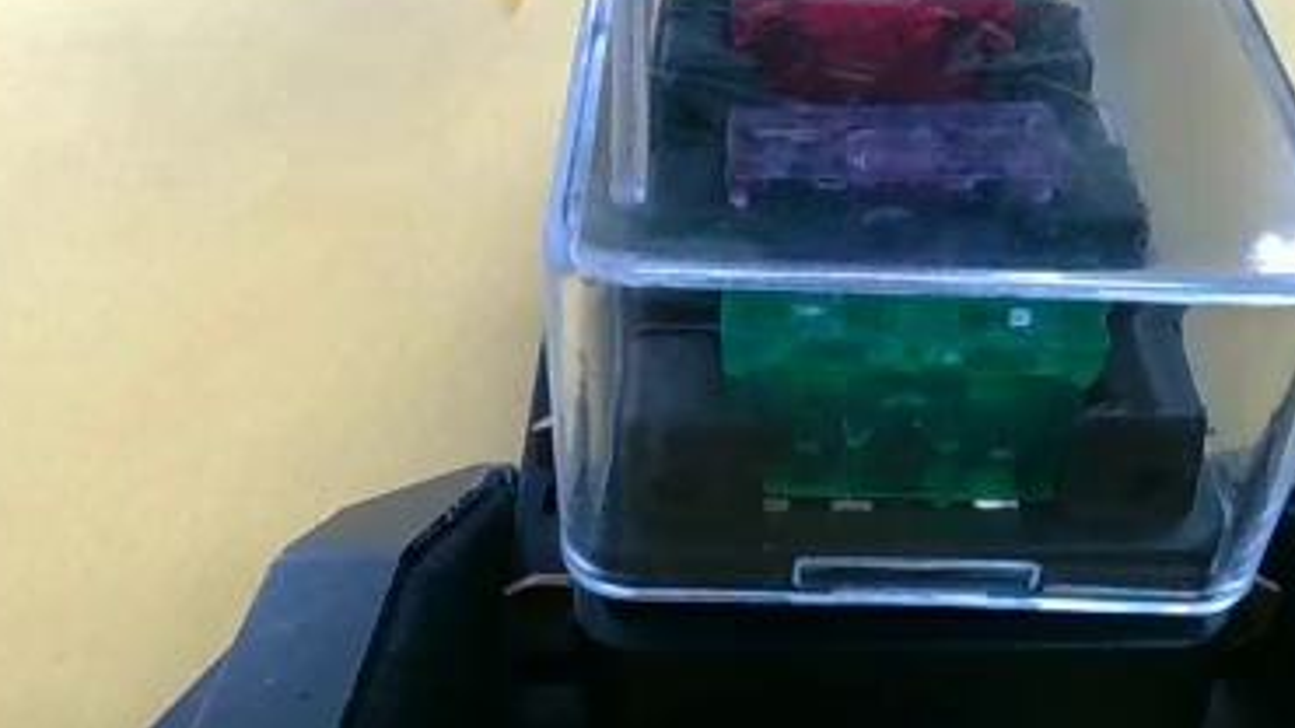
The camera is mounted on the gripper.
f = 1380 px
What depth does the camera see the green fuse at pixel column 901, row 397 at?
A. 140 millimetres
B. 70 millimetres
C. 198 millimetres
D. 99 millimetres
B. 70 millimetres
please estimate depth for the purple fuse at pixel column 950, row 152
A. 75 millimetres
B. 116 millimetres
A. 75 millimetres
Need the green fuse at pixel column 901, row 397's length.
17 millimetres
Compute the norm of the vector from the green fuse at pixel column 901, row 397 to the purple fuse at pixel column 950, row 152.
15 millimetres
